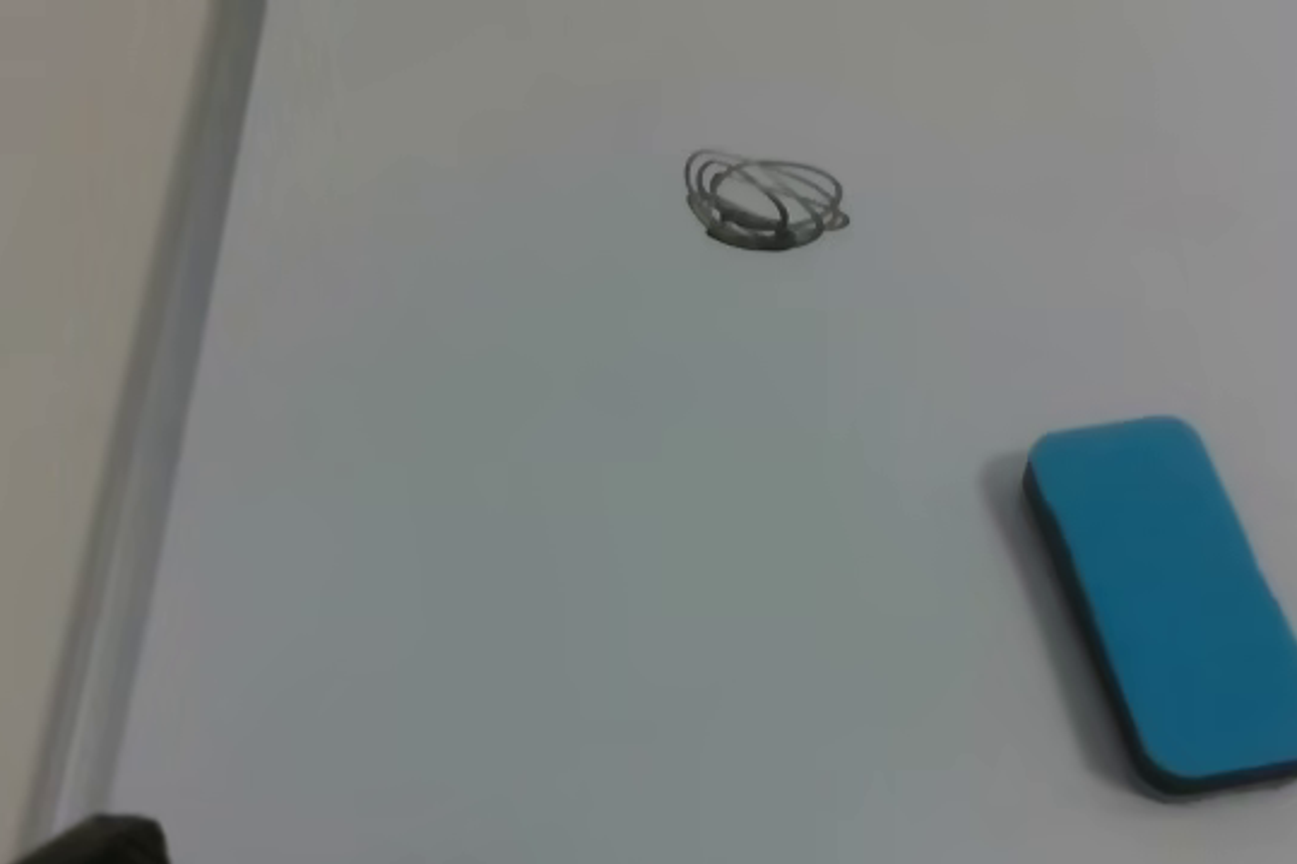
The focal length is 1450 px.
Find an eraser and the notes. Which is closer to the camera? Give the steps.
Eraser: pixel (1180, 602), depth ≈ 45.4 cm
Notes: pixel (764, 198), depth ≈ 57.3 cm
Comparison: 45.4 < 57.3
Closer: eraser
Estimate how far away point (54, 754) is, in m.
0.49
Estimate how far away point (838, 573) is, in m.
0.49
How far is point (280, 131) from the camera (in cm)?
61.0
